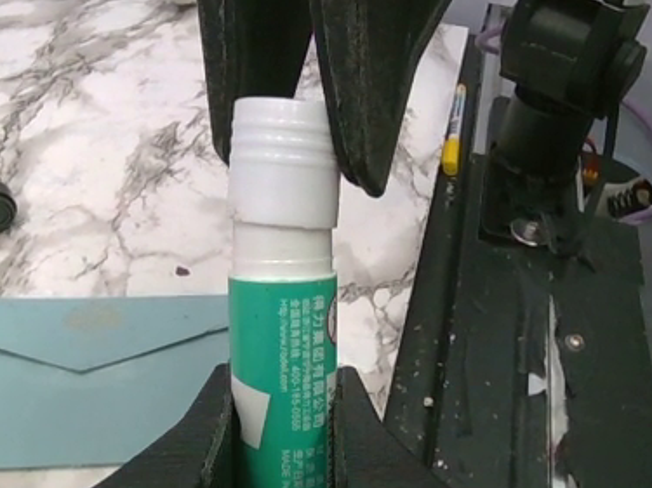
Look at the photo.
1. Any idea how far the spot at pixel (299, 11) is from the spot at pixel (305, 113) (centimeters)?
Around 2.9 centimeters
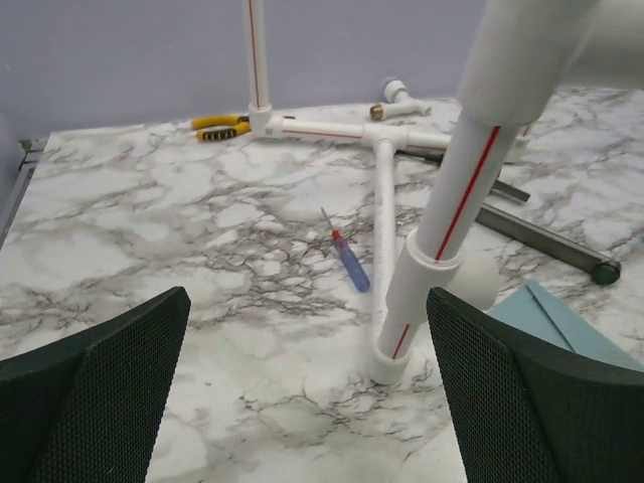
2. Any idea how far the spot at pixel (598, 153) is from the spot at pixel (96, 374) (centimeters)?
Around 74.8 centimeters
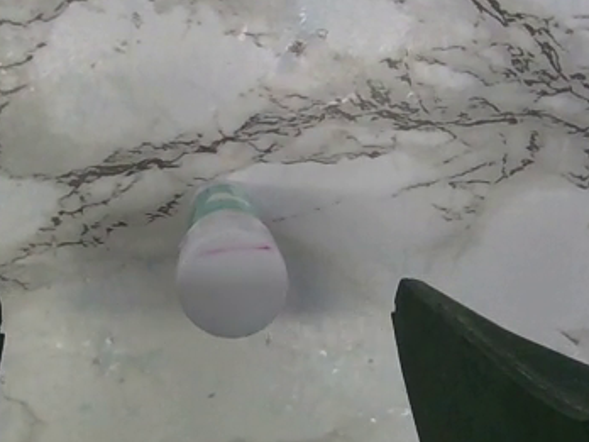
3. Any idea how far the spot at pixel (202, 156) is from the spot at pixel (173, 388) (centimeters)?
Around 7.1 centimeters
